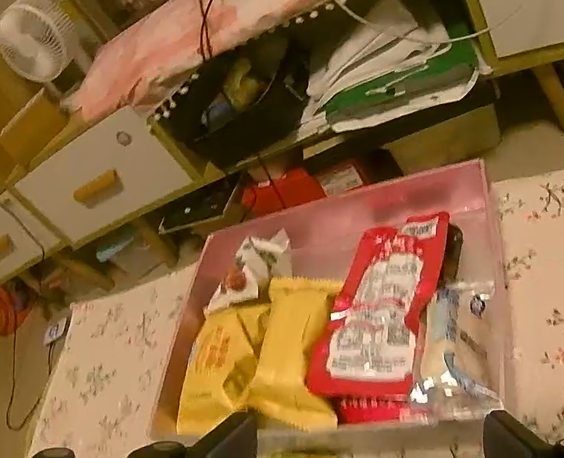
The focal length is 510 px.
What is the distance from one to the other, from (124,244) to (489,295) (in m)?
0.942

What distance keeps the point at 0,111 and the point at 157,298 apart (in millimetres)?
706

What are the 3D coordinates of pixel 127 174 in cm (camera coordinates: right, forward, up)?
(-28.8, 91.1, 10.6)

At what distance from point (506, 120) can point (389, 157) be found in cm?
24.0

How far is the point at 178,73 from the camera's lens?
752 mm

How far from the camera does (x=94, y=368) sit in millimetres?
499

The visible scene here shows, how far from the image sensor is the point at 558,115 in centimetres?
76.3

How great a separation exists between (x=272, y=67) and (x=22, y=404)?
1029 mm

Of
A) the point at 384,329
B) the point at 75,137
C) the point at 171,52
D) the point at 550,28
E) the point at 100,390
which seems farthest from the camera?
the point at 75,137

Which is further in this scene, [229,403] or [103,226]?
[103,226]

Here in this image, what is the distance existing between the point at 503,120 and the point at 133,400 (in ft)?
2.641

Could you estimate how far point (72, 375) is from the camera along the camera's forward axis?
0.514 m

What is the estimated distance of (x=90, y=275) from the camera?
119.4 centimetres

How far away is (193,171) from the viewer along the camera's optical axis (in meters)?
0.897

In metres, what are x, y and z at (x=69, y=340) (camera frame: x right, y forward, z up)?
(-0.258, 0.561, -0.123)

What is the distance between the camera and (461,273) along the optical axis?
337mm

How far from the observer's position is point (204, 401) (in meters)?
0.334

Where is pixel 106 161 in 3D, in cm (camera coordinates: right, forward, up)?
(-32.5, 89.3, 13.0)

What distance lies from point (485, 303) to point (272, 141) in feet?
1.929

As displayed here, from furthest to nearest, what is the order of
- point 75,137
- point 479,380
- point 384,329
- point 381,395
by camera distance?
point 75,137 > point 384,329 > point 381,395 > point 479,380

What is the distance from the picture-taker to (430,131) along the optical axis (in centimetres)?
82.9

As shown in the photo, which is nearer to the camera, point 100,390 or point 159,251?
point 100,390
